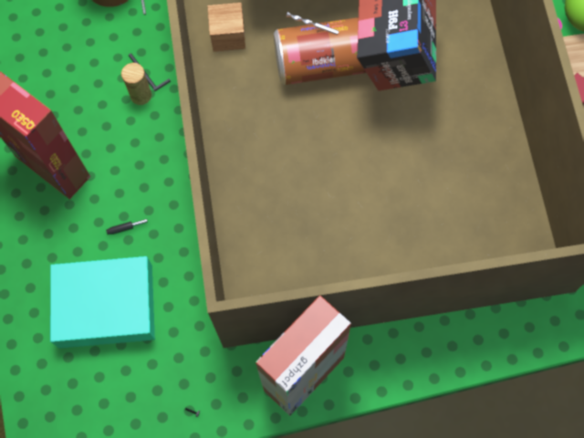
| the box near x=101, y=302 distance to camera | 100 cm |
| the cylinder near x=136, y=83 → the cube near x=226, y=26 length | 13 cm |
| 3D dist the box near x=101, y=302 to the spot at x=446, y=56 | 51 cm |
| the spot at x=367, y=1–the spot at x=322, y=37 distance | 8 cm |
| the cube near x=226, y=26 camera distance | 111 cm |
